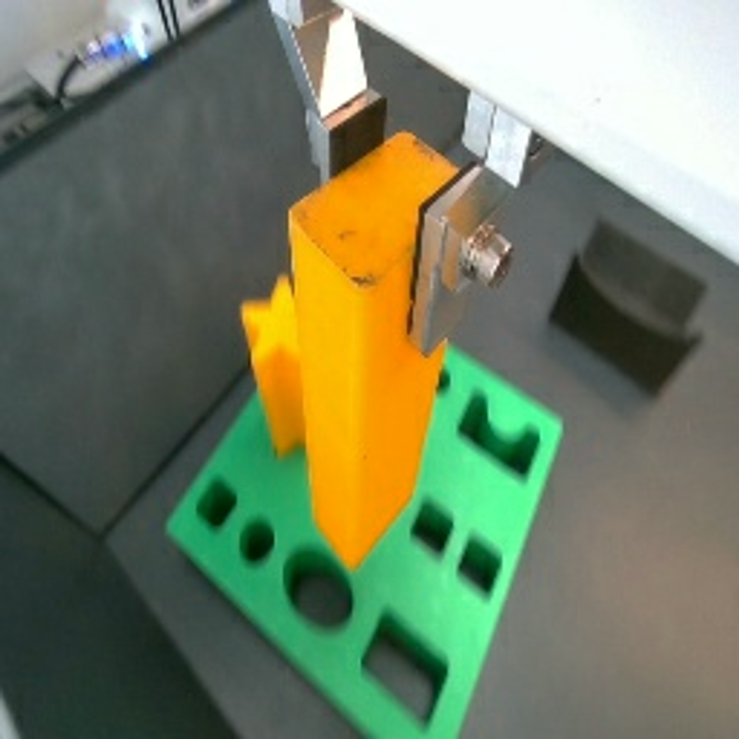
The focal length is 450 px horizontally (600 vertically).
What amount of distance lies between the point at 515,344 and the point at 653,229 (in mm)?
233

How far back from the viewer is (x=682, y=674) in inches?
13.48

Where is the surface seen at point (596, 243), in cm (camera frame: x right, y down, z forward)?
(26.3, -10.8, 50.1)

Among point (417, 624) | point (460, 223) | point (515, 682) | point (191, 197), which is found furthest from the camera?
point (191, 197)

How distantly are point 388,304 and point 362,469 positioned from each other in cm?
6.9

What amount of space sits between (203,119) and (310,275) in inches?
13.62

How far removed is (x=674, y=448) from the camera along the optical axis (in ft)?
1.38

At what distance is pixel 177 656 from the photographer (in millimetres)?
341

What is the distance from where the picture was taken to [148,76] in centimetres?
38.7

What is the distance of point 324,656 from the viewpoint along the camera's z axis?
302 mm

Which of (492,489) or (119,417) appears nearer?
(492,489)

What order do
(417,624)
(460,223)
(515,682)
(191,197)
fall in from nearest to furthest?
(460,223)
(417,624)
(515,682)
(191,197)

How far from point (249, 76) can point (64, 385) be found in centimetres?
27.2

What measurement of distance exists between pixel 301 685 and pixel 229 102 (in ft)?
1.28

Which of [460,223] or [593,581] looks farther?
[593,581]

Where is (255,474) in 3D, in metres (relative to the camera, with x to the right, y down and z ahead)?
(-0.083, 0.060, 0.357)

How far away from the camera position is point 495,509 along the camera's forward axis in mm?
345

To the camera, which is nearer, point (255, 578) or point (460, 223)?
point (460, 223)

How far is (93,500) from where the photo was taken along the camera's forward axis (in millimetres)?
376

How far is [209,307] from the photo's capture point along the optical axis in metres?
0.43

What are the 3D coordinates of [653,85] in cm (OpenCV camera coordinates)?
(4.1, -3.0, 6.2)

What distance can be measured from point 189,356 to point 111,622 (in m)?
0.18

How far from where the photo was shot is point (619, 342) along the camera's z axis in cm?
43.8
